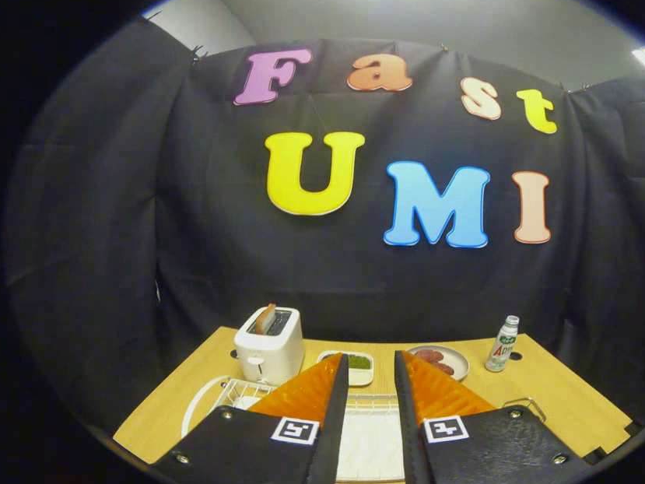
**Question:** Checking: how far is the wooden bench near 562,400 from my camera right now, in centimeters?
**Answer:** 27.4 cm

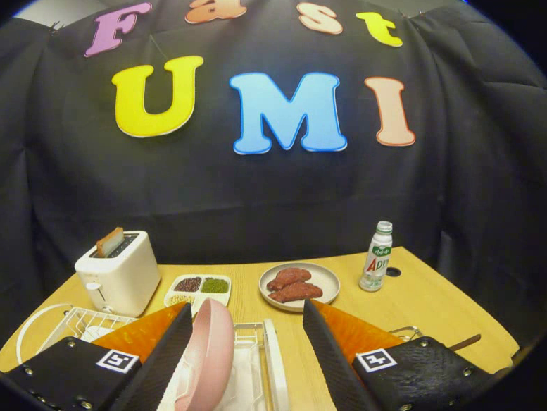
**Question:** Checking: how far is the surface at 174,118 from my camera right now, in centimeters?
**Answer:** 60.8 cm

